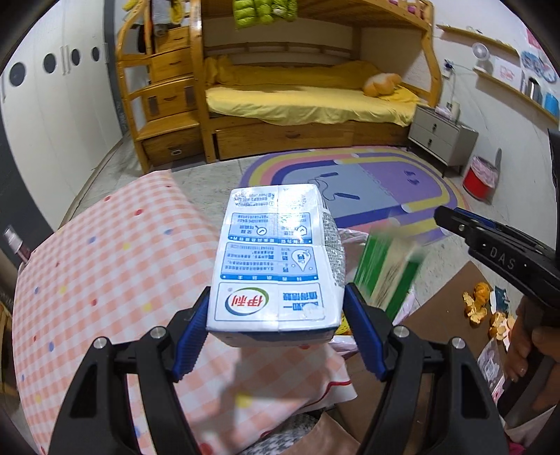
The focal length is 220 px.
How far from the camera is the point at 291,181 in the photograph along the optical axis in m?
1.09

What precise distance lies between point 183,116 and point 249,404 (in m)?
1.53

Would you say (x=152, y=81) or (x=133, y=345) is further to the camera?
(x=152, y=81)

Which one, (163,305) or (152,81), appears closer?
(163,305)

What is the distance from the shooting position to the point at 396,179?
1144mm

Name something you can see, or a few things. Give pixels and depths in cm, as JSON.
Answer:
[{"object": "desk", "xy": [98, 280], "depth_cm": 20.5}]

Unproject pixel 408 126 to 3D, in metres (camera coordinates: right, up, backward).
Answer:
(1.045, 0.896, -1.355)

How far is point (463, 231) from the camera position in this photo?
4.86 inches

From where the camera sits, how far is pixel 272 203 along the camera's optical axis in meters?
0.15

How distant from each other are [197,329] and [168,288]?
0.487 feet

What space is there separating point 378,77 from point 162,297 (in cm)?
223.2

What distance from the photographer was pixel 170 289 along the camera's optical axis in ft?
0.67

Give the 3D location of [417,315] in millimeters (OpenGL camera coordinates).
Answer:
(244, -140, -307)

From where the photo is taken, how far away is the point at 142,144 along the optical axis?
1064 millimetres

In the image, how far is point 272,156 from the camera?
1.28 meters

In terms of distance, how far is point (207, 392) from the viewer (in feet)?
0.45

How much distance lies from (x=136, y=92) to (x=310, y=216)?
1.52 m

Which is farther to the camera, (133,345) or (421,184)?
(421,184)
